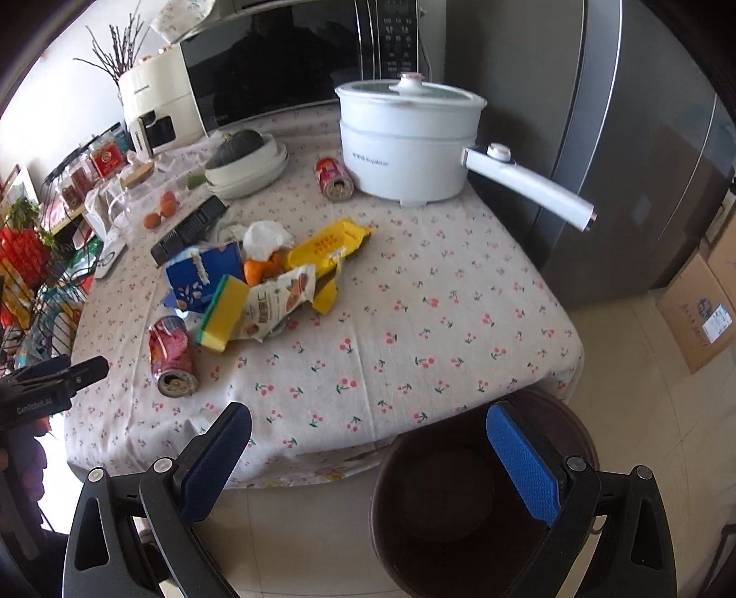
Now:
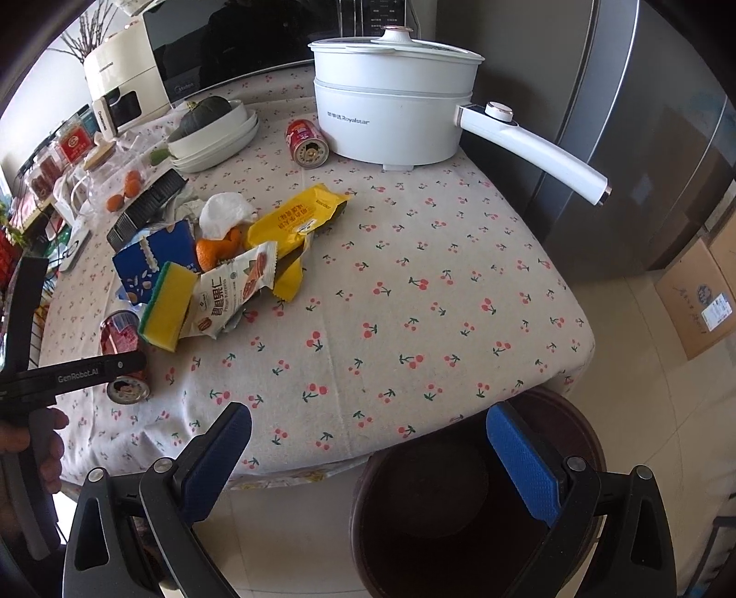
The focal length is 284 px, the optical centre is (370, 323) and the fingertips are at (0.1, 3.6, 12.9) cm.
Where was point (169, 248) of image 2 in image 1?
[221, 265]
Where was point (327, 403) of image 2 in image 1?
[356, 394]
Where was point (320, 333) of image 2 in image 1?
[351, 339]
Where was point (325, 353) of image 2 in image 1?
[355, 355]
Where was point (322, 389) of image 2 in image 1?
[352, 383]
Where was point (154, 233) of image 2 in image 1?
[206, 251]
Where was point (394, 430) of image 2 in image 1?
[411, 416]
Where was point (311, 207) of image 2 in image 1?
[341, 237]
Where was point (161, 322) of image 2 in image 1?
[219, 325]
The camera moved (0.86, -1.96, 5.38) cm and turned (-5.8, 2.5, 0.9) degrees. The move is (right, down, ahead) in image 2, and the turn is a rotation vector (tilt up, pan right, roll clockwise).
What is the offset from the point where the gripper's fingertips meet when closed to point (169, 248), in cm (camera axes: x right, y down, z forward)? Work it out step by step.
Match in image 1: (221, 265)
Lens distortion: too large to triangulate
Depth ≈ 21.2 cm
Right of the camera ≈ -18.9 cm
Down from the camera ≈ -7.1 cm
From the fingertips = (right, down, depth) − fingertips = (-18.9, -7.1, 21.2) − (0.1, 3.6, 12.9) = (-19.0, -10.7, 8.3) cm
Between the fingers? no
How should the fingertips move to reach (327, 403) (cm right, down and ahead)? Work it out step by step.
Match in image 1: (356, 394)
Lens distortion: small
Corrected for the turn = (356, 394) rotated by (5.8, -2.5, -0.9) degrees = (345, 365)
Disparity in y = 365 − 403 = -38 px
Pixels from centre = 365 − 323 = 42 px
Depth = (focal length × move down − pixels from centre × move ahead) / disparity = (284 × (-1.96) − 42 × 5.38) / (-38) = (-556.64 − 225.96) / (-38) = -782.6 / (-38) = 20.6 cm
Right of the camera ≈ -3.2 cm
Down from the camera ≈ 6.0 cm
From the fingertips = (right, down, depth) − fingertips = (-3.2, 6.0, 20.6) − (0.1, 3.6, 12.9) = (-3.3, 2.4, 7.7) cm
Between the fingers? no
